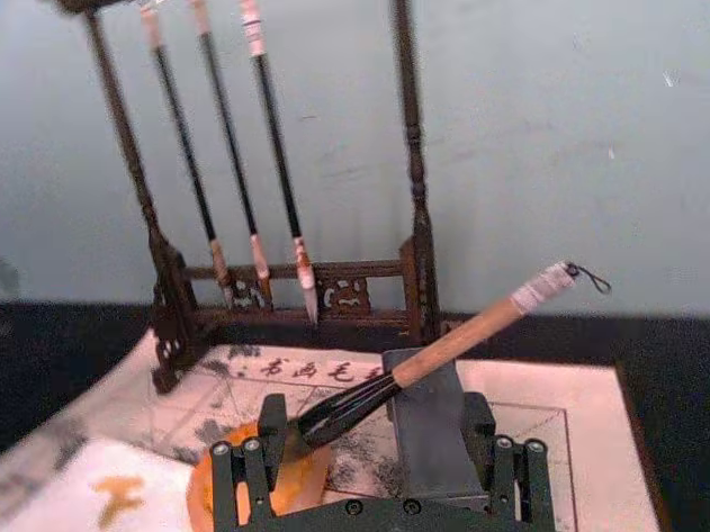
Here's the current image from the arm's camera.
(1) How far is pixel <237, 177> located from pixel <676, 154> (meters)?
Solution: 0.356 meters
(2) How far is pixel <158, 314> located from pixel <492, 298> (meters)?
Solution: 0.333 meters
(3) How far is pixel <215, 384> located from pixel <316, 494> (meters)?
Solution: 0.183 meters
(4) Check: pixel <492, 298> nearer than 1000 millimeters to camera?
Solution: Yes
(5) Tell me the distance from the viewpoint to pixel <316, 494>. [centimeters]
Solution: 27.7 centimeters
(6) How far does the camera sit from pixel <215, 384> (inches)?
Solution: 16.6 inches
